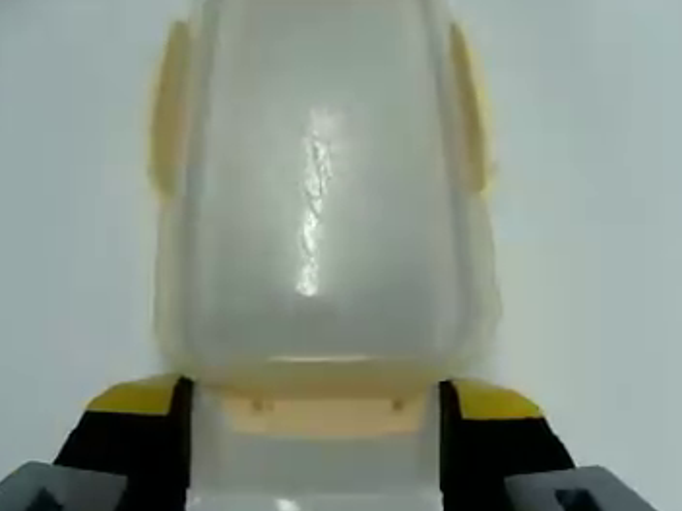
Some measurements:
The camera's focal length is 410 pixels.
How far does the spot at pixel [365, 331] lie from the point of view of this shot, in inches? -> 5.1 in
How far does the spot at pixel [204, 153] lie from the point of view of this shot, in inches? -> 5.2 in
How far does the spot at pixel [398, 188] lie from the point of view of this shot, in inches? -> 5.4 in
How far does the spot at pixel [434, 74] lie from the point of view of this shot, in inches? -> 5.8 in
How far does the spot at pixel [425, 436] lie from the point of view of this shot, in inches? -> 4.9 in
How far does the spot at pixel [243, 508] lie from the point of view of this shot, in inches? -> 4.6 in
